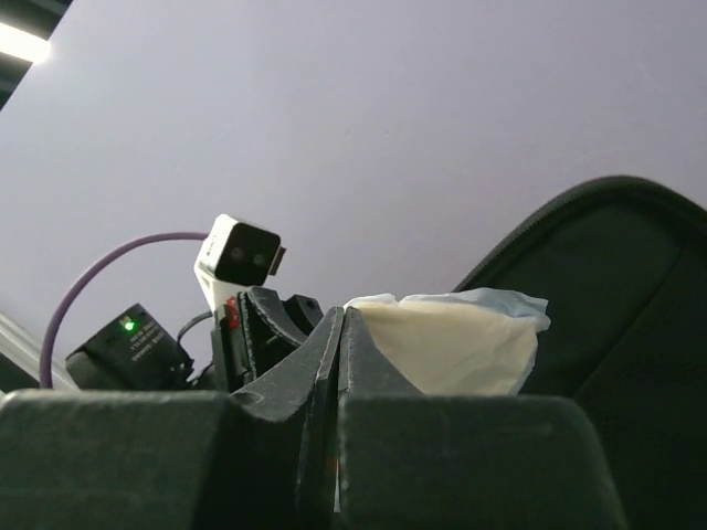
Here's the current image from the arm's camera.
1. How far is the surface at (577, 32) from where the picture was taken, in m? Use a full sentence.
Seen from the camera, the surface at (577, 32) lies at a depth of 0.549 m.
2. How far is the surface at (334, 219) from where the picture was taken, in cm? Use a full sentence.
Measured from the camera, the surface at (334, 219) is 61.7 cm away.
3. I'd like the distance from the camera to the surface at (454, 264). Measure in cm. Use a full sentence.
The camera is separated from the surface at (454, 264) by 61.6 cm.
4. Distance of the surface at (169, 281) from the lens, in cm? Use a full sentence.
Along the camera's viewing axis, the surface at (169, 281) is 63.8 cm out.
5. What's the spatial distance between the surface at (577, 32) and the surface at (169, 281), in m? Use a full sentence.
distance from the surface at (577, 32) to the surface at (169, 281) is roughly 0.651 m
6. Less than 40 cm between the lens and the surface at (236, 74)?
no
